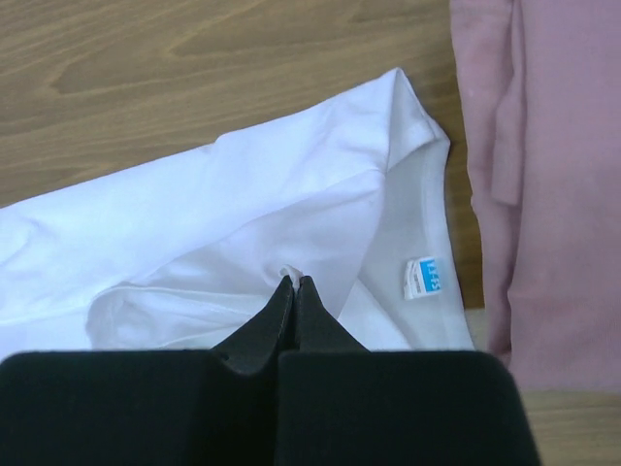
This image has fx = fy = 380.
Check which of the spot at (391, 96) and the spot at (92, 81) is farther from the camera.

My answer is the spot at (92, 81).

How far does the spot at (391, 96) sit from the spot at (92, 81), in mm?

roughly 232mm

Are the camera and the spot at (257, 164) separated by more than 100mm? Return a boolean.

True

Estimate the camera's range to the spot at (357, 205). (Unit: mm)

It's about 230mm away.

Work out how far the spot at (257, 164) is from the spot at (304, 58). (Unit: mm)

My estimate is 80mm.

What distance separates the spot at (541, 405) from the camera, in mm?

Looks like 242mm.

